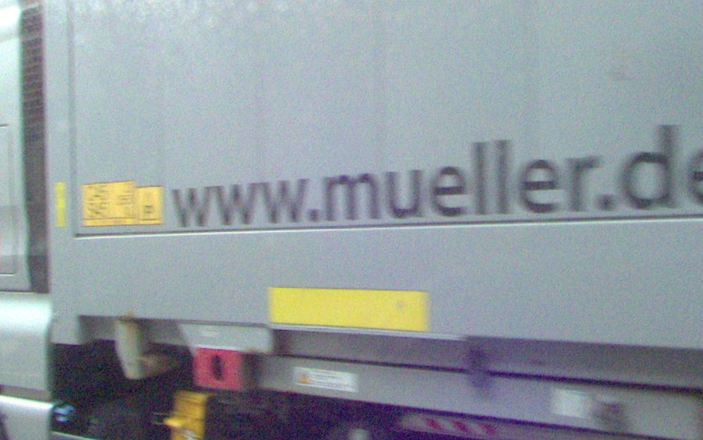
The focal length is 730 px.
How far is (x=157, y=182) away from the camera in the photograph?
228 centimetres

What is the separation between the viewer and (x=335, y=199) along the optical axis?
1.95m

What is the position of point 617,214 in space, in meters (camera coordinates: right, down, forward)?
(0.54, -0.01, 1.48)

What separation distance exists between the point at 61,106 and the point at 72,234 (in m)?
0.43

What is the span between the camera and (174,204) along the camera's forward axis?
2252mm

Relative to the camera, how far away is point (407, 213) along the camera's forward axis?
1835mm

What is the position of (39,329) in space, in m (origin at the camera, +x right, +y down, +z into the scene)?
(-1.10, 0.38, 2.63)

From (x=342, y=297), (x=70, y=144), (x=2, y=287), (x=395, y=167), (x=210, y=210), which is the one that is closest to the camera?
(x=395, y=167)

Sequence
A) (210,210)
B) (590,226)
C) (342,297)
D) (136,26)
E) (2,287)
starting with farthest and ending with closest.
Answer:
(2,287)
(136,26)
(210,210)
(342,297)
(590,226)

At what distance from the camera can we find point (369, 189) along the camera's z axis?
5.38 feet

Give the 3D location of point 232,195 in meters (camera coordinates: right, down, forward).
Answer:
(-0.34, -0.07, 2.13)

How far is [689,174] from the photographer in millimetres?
1298

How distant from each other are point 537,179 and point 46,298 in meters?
1.78

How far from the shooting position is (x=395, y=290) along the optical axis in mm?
1827

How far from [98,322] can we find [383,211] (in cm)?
111

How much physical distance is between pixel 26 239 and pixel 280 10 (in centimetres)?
142

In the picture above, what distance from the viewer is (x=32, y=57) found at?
2689 mm

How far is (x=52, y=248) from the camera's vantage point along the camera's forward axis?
2585 millimetres

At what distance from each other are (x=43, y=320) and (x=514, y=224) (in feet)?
6.03

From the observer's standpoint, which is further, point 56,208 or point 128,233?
point 56,208

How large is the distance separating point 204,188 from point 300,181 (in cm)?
37

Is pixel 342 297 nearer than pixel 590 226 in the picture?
No

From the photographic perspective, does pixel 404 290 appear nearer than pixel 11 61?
Yes
